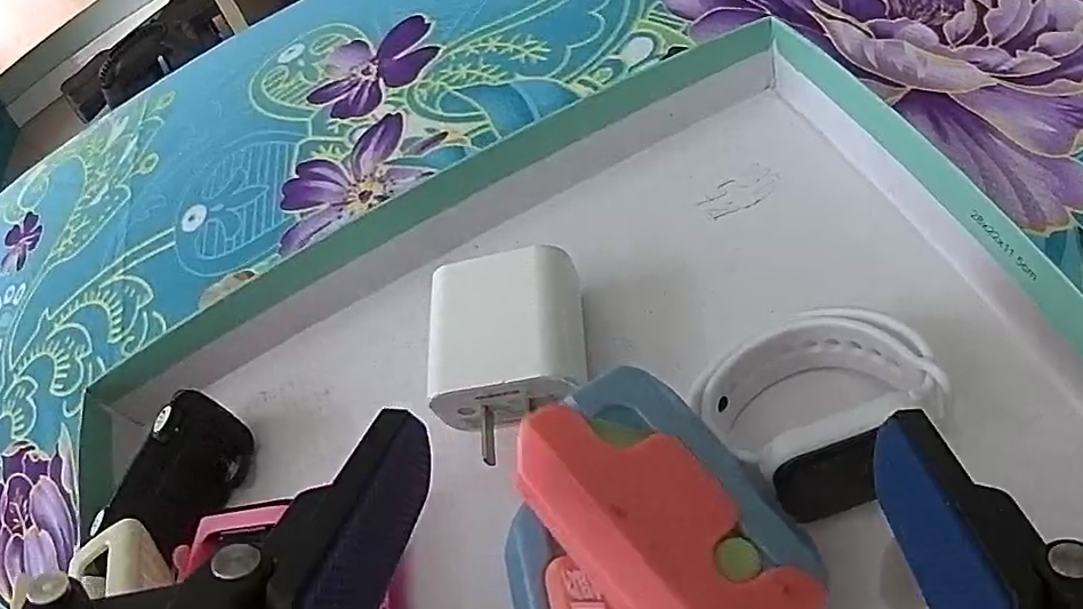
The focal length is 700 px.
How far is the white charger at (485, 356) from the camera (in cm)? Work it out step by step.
Physical size ≈ 4.3 cm
Endpoints: (427, 362), (586, 348)
Size in the image = √((586 - 427)² + (362 - 348)²) = 160 px
Depth = focal length × physical size / size in the image = 700 × 4.3 / 160 = 18.8 cm
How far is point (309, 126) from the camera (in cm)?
28.9
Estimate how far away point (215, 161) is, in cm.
28.7
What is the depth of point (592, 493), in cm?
13.1
